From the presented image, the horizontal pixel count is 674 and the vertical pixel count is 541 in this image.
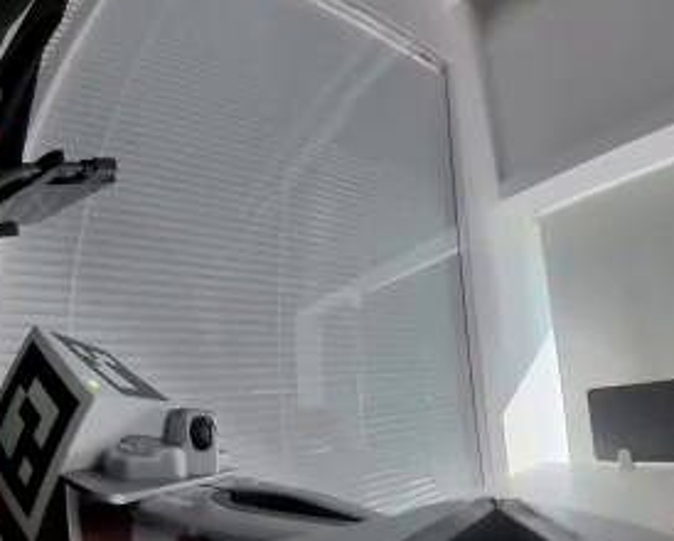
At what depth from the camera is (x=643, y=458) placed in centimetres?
69.3

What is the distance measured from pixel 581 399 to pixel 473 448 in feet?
1.531

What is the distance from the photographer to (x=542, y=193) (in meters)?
1.271

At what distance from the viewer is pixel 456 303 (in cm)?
112.7

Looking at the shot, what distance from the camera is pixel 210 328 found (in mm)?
837

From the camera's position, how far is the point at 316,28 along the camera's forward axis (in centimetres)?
121.0

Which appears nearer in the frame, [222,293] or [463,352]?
[222,293]

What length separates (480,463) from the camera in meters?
0.971

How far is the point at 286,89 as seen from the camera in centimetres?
109.4

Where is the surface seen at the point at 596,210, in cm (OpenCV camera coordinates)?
(93.0, -25.4, 114.1)

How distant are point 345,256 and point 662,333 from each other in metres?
1.015

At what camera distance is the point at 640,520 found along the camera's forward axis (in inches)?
17.20

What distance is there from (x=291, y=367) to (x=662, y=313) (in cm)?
111.6

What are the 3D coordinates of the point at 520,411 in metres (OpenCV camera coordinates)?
(0.596, 0.489, 1.098)

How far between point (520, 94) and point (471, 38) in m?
0.489

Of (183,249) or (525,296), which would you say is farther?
(525,296)

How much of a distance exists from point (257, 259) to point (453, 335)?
0.602 meters

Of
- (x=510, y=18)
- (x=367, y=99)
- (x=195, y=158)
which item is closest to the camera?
(x=195, y=158)

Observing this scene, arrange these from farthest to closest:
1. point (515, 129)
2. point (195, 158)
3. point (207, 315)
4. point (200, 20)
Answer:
point (515, 129) > point (200, 20) > point (195, 158) > point (207, 315)

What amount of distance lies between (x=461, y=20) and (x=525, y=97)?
0.637 m

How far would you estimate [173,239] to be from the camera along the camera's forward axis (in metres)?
0.860

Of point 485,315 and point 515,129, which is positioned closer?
point 485,315

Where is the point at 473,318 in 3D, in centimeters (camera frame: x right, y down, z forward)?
(42.6, 15.2, 112.8)
